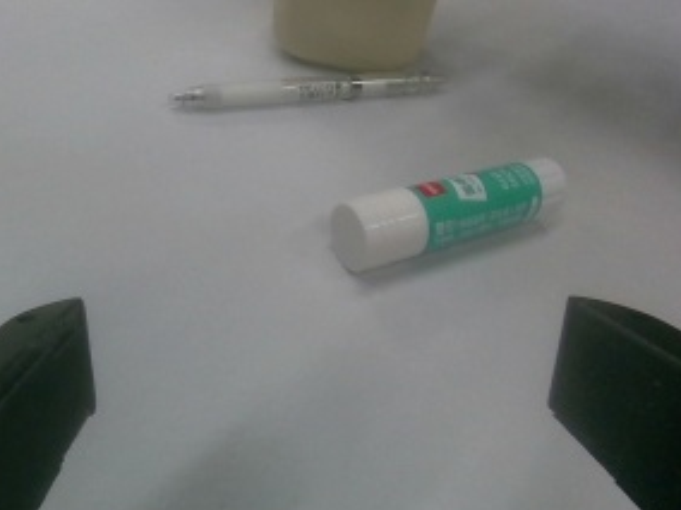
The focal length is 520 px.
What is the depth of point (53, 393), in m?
0.076
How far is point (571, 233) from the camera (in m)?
0.221
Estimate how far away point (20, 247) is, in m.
0.184
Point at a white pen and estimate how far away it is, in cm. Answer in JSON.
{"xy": [248, 94], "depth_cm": 25.0}
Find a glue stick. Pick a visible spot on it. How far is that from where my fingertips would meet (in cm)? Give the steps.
Where the fingertips would meet: pixel (315, 322), depth ≈ 11.4 cm
Glue stick: pixel (404, 221), depth ≈ 18.0 cm
Forward = object depth - fingertip depth = 18.0 - 11.4 = 6.6 cm
Right of the fingertips ≈ 3.6 cm
Down from the fingertips ≈ -3.0 cm
Total distance = √(forward² + right² + down²) = √(6.6² + 3.6² + (-3.0)²) = 8.1 cm
